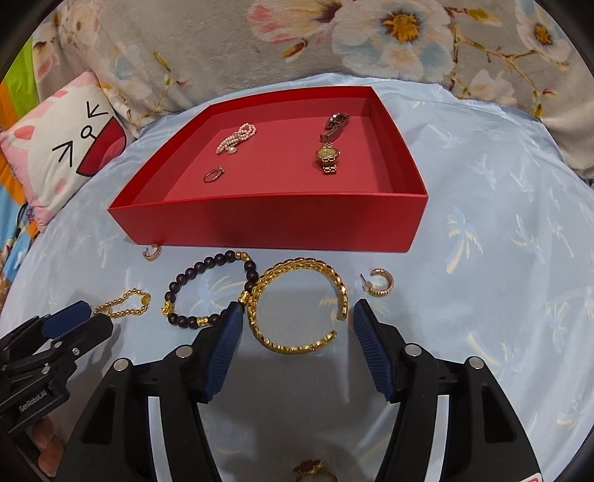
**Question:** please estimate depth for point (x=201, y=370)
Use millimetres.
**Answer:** 64 millimetres

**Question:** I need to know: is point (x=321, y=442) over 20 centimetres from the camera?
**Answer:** no

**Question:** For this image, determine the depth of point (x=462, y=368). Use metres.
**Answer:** 0.057 metres

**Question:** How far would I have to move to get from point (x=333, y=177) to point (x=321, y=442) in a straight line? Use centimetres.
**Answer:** 19.8 centimetres

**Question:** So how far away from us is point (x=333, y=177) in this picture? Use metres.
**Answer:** 0.199 metres

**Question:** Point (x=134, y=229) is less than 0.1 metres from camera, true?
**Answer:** no

